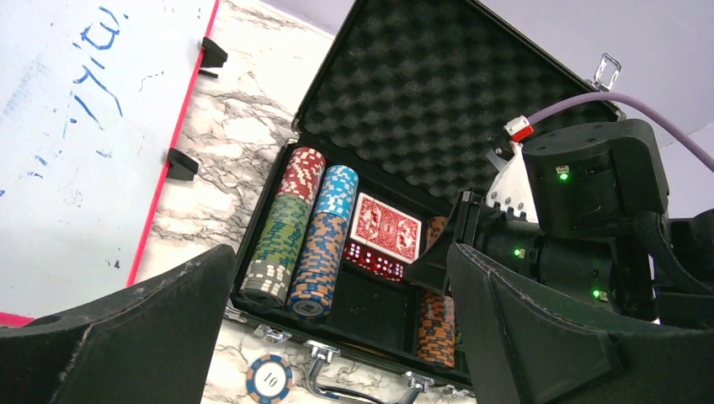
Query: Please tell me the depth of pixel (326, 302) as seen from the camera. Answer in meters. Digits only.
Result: 0.326
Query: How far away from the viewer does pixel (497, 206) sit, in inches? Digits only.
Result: 12.7
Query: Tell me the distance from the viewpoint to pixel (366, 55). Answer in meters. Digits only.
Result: 0.359
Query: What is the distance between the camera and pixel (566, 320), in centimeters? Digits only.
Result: 7.2
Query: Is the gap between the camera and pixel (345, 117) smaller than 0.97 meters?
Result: Yes
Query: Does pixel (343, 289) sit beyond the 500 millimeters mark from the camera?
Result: No
